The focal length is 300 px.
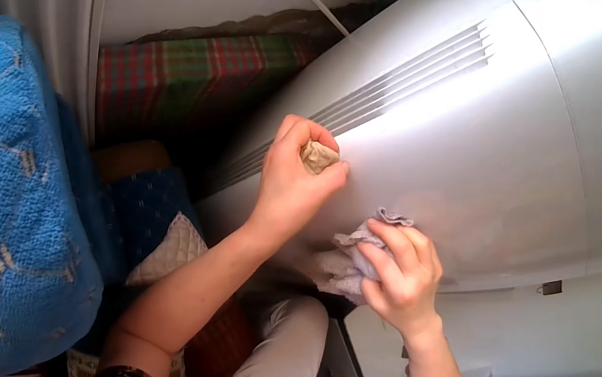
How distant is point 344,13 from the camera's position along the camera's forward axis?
1.981 feet

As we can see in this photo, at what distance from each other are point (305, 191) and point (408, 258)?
13.7 cm

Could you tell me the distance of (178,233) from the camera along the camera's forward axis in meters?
0.460

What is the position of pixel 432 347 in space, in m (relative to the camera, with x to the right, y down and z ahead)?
(0.166, 0.204, 0.315)

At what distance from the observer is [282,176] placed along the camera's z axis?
27.7cm

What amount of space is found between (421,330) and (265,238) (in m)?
0.224

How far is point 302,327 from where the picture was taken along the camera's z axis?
1.830 feet

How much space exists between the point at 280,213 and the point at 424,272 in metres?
0.176

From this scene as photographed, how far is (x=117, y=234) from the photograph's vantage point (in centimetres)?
39.2

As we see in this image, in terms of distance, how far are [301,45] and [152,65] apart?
33.1 centimetres

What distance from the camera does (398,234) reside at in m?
0.309

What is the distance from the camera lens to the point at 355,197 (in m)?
0.348

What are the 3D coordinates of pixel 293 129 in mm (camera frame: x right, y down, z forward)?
(-7, -58, 291)

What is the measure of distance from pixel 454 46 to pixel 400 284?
0.245 metres

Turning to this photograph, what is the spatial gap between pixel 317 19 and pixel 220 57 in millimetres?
260

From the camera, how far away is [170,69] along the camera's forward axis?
0.407 metres

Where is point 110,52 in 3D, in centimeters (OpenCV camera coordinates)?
(-27.6, -19.1, 33.5)

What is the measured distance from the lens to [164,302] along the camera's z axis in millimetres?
275
